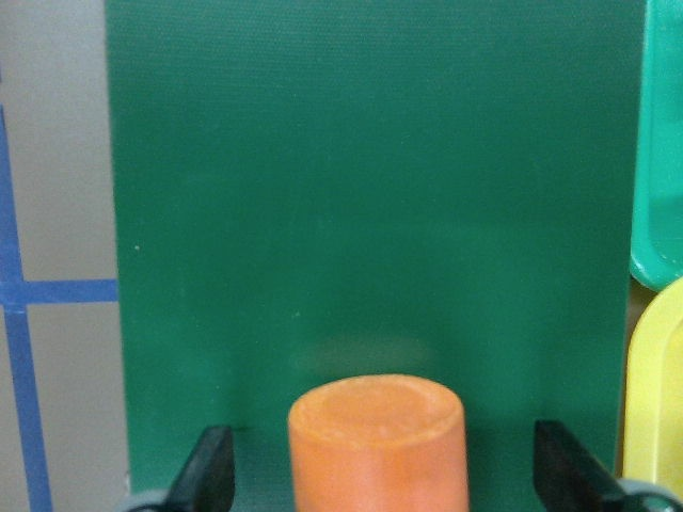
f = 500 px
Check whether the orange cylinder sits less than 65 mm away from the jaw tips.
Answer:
Yes.
